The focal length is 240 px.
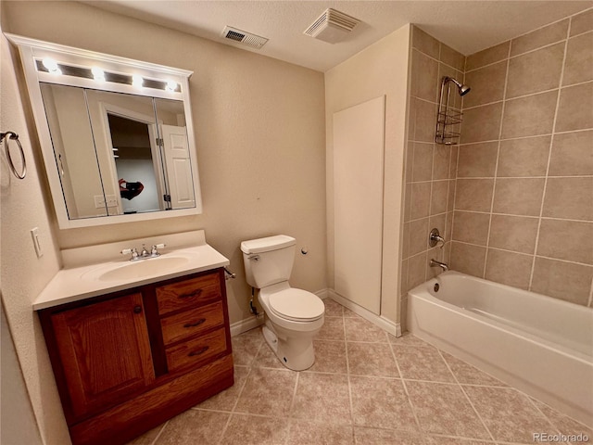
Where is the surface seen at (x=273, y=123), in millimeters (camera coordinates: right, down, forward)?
(-188, -818, 2023)

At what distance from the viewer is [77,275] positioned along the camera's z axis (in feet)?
4.14

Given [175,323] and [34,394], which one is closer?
[34,394]

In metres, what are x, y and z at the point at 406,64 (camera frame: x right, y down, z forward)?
(0.73, -1.05, 1.62)

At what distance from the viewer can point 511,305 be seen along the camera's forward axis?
197 centimetres

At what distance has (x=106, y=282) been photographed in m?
1.15

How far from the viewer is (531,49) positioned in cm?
171

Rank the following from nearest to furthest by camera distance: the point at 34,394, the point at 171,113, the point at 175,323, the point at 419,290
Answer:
the point at 34,394 → the point at 175,323 → the point at 171,113 → the point at 419,290

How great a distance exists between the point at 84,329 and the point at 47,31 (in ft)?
4.97

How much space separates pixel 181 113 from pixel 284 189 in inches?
37.8

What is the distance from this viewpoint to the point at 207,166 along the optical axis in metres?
1.77

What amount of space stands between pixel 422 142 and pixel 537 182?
87 cm

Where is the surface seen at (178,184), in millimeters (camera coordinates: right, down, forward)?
(-806, -256, 1664)

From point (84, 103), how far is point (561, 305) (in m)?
3.33

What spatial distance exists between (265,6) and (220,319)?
5.95 ft

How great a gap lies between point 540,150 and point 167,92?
2597 millimetres

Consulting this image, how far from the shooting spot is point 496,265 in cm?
205

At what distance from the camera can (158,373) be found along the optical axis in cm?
129

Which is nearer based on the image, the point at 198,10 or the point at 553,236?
the point at 198,10

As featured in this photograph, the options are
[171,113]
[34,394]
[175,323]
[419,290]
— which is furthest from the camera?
[419,290]

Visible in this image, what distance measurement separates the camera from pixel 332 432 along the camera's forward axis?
1.26 metres

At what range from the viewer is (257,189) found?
6.61ft

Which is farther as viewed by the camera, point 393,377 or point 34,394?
point 393,377
